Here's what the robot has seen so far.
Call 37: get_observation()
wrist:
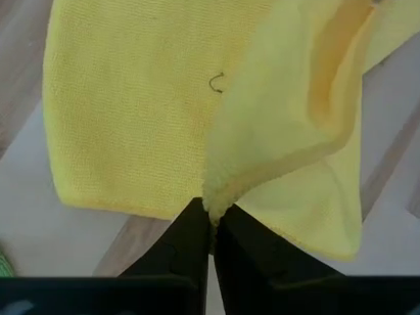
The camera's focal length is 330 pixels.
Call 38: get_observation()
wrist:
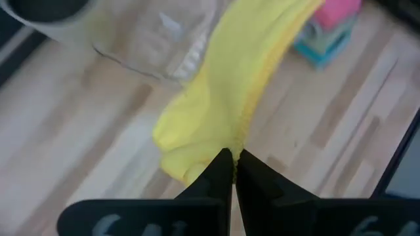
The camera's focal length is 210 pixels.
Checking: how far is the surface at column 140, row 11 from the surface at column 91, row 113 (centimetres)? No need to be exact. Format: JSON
{"estimate_cm": 23}
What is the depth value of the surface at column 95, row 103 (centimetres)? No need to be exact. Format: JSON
{"estimate_cm": 41}
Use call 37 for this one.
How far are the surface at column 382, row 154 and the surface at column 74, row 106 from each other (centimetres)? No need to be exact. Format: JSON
{"estimate_cm": 20}
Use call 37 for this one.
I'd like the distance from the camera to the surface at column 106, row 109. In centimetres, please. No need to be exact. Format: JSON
{"estimate_cm": 20}
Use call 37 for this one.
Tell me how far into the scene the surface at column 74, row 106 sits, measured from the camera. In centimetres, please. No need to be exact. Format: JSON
{"estimate_cm": 19}
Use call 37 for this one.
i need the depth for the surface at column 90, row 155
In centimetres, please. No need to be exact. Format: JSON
{"estimate_cm": 20}
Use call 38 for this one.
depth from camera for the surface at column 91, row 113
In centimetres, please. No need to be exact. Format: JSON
{"estimate_cm": 41}
